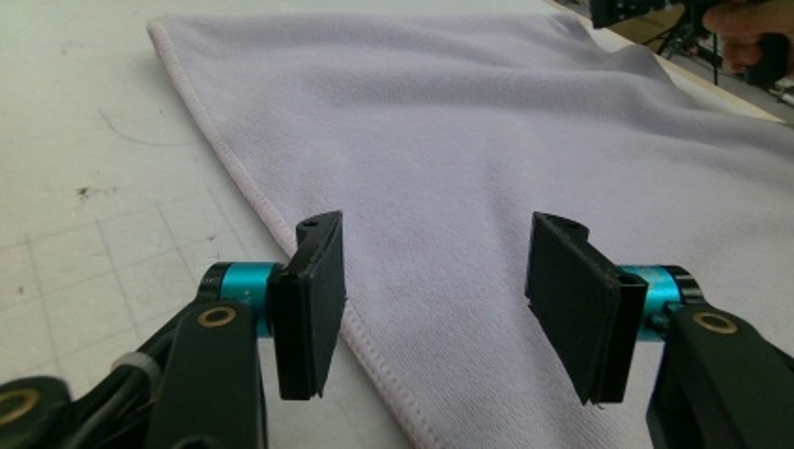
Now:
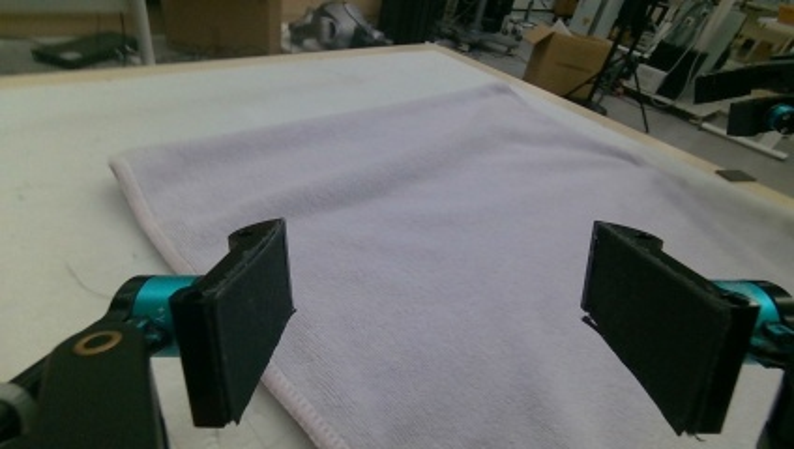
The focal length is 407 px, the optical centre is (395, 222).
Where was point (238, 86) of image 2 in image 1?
out of view
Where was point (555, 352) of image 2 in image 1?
hidden
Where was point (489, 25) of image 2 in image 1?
out of view
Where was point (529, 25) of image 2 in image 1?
out of view
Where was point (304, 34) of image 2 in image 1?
out of view
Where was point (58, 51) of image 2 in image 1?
out of view
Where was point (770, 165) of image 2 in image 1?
out of view
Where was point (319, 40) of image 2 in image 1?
out of view
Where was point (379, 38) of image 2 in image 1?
out of view
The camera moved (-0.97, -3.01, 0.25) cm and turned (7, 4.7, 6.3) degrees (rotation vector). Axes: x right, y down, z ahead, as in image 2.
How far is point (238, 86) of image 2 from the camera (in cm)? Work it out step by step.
Same point in image 1: out of view, so can't triangulate
Depth ≈ 34.5 cm
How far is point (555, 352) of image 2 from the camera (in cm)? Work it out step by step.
Same point in image 1: hidden, so can't triangulate
Depth ≈ 18.1 cm
